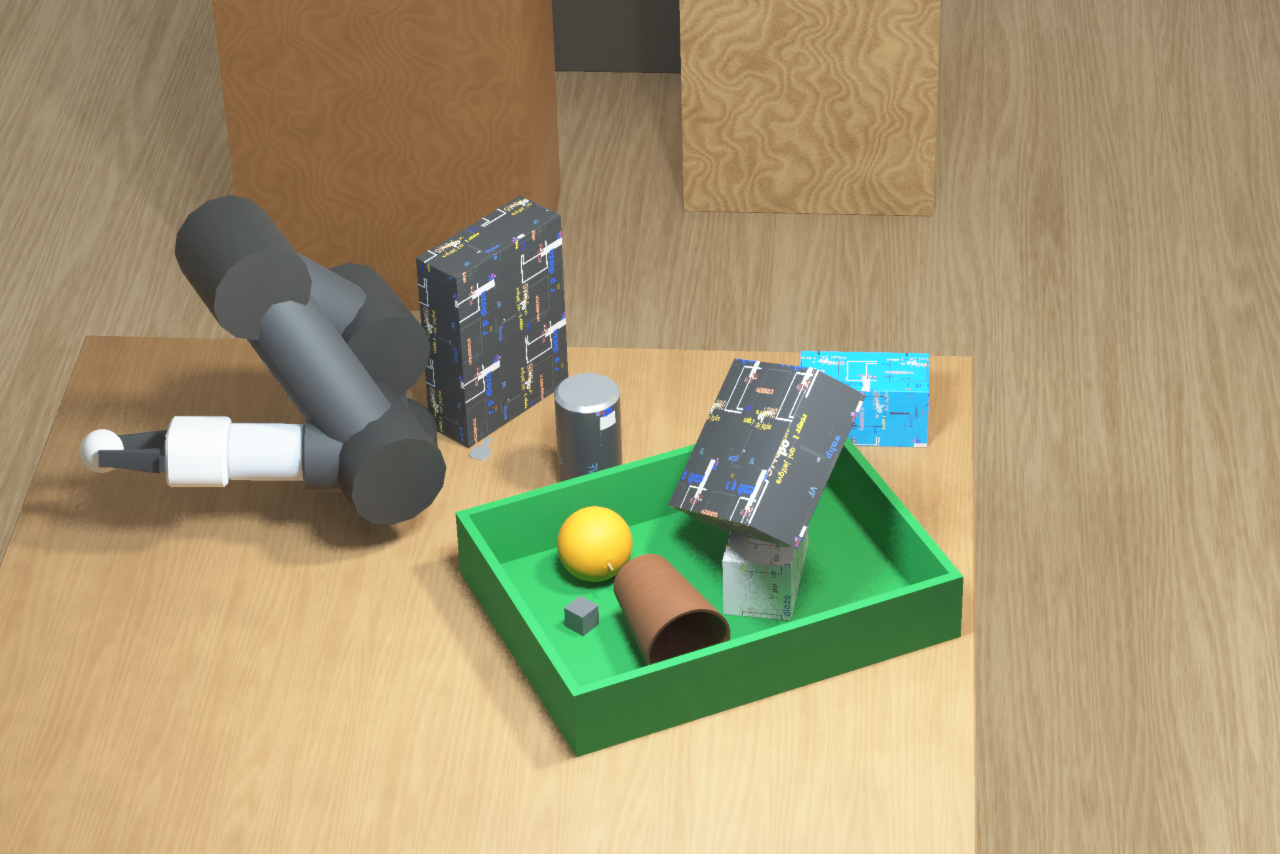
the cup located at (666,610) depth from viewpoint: 3.02 metres.
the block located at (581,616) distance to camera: 3.11 metres.
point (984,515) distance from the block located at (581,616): 1.29 metres.
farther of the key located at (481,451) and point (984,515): Point (984,515).
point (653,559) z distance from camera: 3.09 metres.
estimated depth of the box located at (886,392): 3.31 metres.
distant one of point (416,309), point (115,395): Point (416,309).
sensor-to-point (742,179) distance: 4.86 metres.
